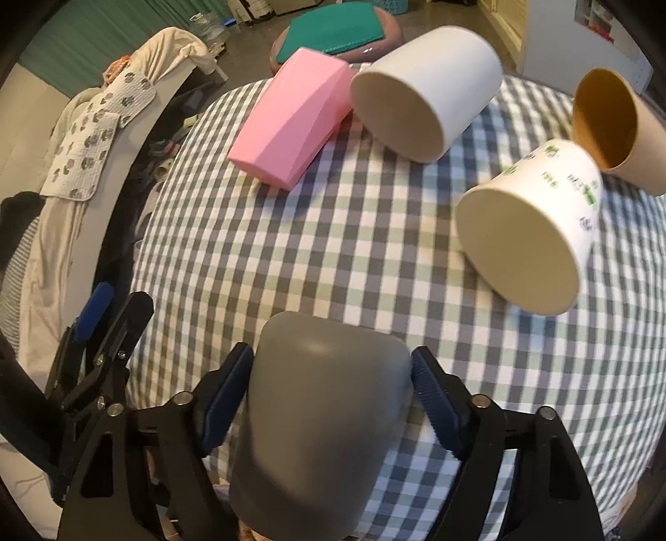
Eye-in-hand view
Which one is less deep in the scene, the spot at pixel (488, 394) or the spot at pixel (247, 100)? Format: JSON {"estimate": "spot at pixel (488, 394)"}
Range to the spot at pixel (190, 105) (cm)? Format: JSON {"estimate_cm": 111.3}
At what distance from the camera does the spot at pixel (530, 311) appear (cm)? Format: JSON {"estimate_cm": 10.1}
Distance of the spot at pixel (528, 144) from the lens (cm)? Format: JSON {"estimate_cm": 12.8}
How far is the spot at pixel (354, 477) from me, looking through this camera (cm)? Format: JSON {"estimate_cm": 8.2}
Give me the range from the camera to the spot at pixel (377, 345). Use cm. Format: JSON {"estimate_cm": 9.7}
